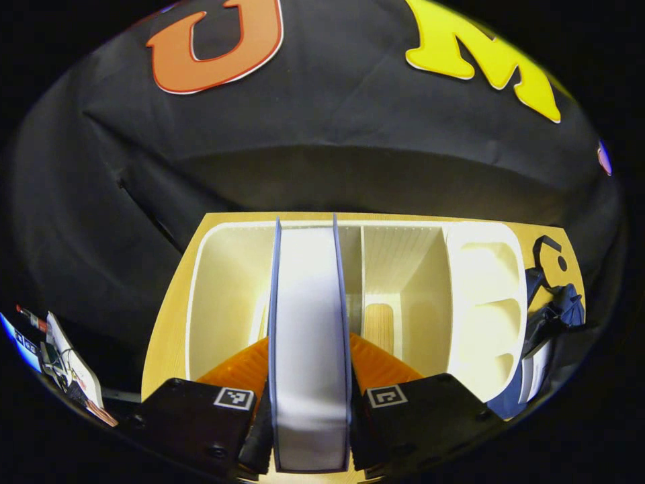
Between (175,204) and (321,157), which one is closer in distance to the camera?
(321,157)

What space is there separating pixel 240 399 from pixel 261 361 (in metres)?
0.041

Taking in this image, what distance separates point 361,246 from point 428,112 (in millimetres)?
263

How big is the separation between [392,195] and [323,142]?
0.176 meters

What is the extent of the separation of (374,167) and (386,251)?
0.192m

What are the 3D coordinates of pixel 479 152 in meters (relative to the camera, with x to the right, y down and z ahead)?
(0.277, -0.178, 0.263)

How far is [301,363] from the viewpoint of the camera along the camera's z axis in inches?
3.69

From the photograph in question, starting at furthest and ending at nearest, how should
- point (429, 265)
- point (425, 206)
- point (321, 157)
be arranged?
1. point (425, 206)
2. point (321, 157)
3. point (429, 265)

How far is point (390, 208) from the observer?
42.3 centimetres

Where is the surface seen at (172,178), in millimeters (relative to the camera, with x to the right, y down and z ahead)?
(-359, -177, 397)

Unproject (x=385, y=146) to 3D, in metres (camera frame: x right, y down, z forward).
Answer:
(0.102, -0.172, 0.298)

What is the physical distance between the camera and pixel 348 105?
251 mm

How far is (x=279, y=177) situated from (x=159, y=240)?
1.516 ft

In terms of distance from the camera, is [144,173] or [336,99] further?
[144,173]

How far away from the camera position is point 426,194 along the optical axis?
37.2cm

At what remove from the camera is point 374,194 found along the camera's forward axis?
39.5cm

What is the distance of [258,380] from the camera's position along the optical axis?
0.078m

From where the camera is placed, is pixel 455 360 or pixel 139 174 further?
pixel 139 174

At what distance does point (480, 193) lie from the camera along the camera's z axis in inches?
13.24

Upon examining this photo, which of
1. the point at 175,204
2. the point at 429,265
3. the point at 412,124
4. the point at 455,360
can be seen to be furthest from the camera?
the point at 175,204

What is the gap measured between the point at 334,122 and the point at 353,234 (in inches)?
8.45

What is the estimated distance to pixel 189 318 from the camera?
0.167 meters

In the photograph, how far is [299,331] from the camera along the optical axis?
10.7 cm
